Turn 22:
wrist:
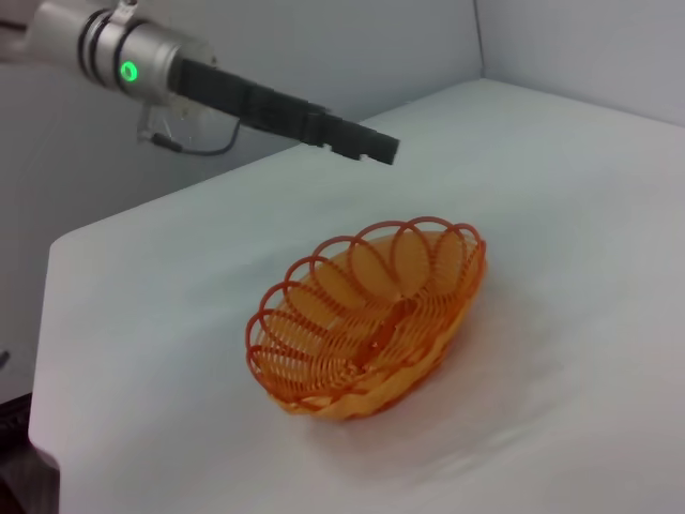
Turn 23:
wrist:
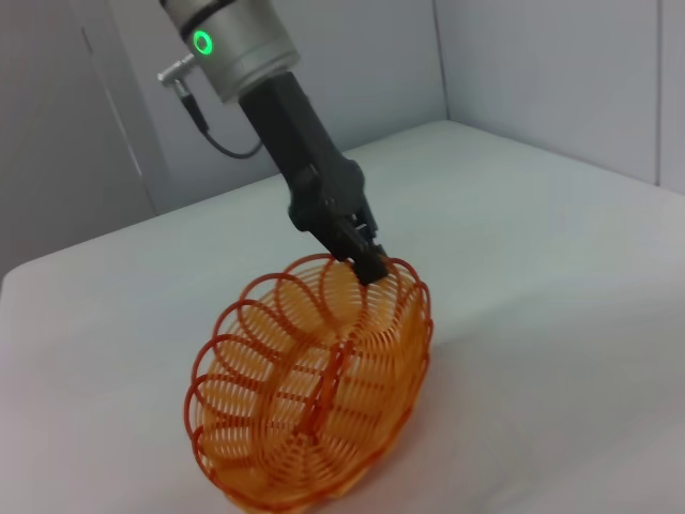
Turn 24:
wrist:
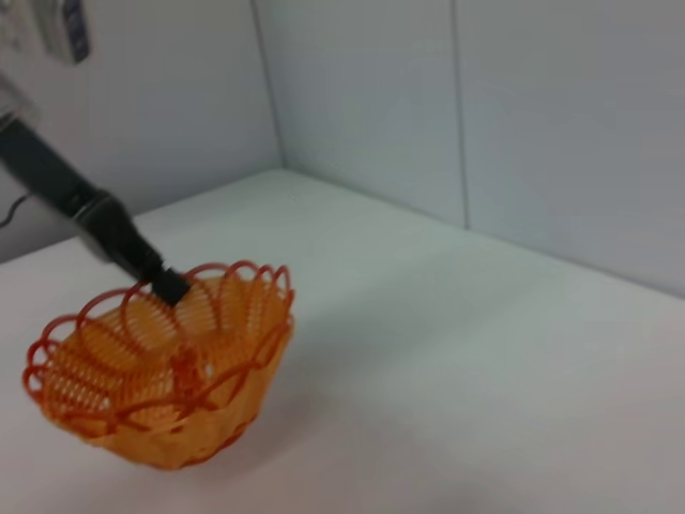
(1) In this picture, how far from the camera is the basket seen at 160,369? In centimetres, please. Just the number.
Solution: 42.6
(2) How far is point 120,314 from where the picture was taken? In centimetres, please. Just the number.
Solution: 42.7
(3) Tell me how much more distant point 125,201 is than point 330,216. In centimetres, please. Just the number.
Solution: 12.8
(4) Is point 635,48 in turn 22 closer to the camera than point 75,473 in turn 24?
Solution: no
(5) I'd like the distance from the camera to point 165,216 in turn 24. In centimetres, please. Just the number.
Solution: 83.4
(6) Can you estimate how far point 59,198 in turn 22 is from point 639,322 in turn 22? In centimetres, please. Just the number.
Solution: 101.7
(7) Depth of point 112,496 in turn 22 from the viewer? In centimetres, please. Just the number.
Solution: 37.9
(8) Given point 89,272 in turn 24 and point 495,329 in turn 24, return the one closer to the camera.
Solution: point 495,329 in turn 24
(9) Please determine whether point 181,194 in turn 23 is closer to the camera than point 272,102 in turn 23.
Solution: no
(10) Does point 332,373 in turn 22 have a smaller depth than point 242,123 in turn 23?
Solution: yes
